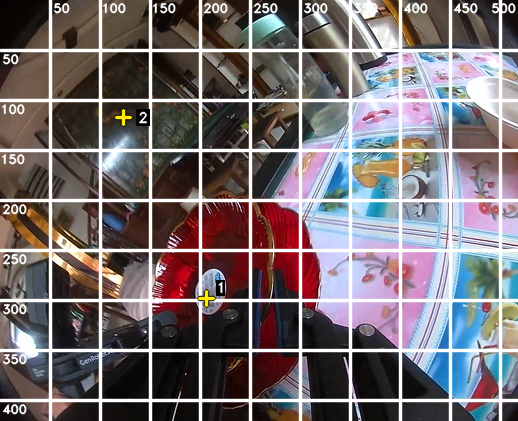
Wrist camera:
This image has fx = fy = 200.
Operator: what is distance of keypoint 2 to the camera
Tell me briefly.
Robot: 206.3 cm or so.
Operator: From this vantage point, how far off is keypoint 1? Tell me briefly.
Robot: About 16.8 cm.
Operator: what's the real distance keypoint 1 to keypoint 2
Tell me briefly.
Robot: 318.7 cm
